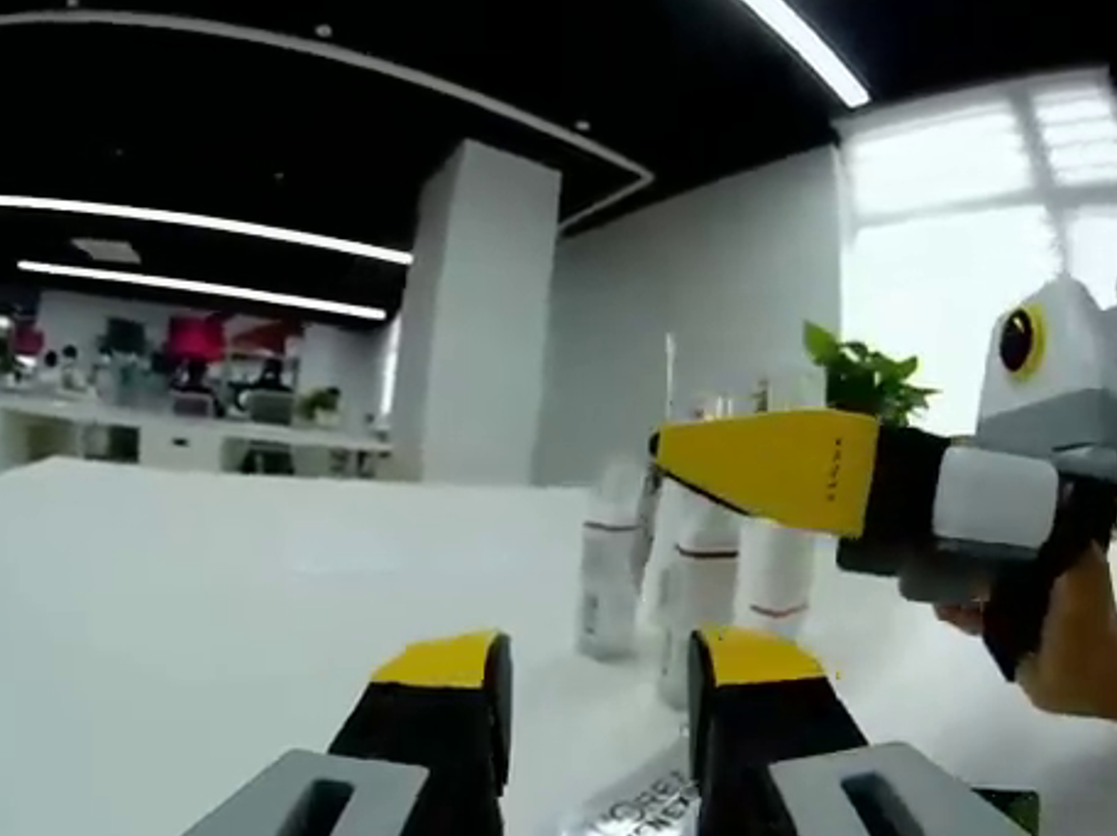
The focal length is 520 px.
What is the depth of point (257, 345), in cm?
412.2
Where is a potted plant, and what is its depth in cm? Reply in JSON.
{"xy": [868, 385], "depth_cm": 85.6}
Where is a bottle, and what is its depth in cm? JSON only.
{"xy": [700, 592], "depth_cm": 22.5}
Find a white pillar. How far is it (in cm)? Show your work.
Location: (477, 292)
Edge pixels: (404, 307), (546, 320)
Size in the image = sqrt((546 - 404)^2 + (320 - 307)^2) = 143 px
Physical size ≈ 85.9 cm
Depth = focal length * physical size / size in the image = 520 * 85.9 / 143 = 312.4 cm
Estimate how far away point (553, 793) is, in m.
0.148
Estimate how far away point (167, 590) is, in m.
0.250
